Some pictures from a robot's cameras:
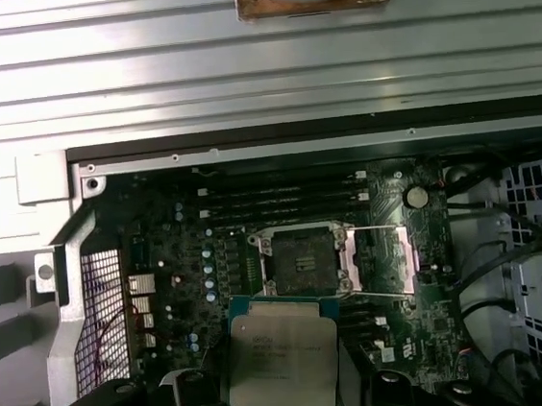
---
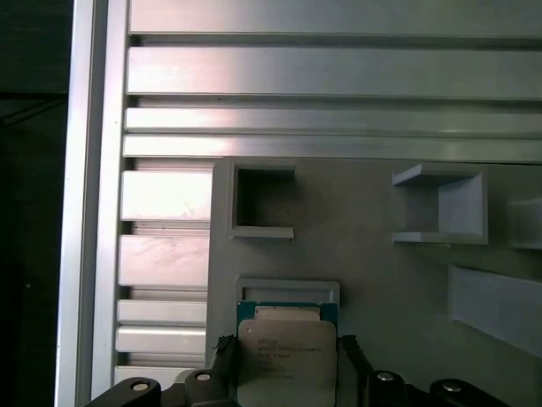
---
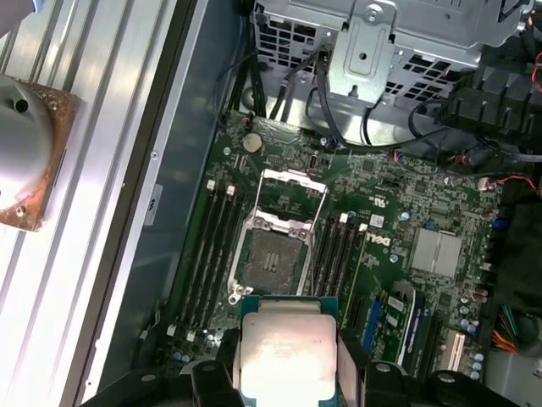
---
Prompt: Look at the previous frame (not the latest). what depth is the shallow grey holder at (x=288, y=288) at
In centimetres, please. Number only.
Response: 19.5

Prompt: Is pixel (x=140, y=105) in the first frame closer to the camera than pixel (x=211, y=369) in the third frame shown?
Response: no

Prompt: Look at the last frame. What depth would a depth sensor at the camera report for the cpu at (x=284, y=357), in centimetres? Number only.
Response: 14.9

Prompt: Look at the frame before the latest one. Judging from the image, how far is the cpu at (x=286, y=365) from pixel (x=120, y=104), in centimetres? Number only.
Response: 18.2

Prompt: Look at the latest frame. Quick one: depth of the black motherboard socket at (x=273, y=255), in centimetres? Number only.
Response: 34.2

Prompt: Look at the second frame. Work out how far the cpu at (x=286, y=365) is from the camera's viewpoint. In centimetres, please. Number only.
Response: 14.8

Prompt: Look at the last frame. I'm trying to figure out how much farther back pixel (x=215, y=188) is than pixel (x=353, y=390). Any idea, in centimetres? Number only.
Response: 22.0

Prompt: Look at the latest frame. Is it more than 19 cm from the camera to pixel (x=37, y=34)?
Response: yes

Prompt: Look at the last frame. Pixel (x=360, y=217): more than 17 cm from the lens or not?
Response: yes

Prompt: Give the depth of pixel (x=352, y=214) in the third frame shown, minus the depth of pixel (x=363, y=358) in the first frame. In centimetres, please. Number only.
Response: 20.3

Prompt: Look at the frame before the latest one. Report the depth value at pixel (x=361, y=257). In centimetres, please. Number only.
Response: 20.8

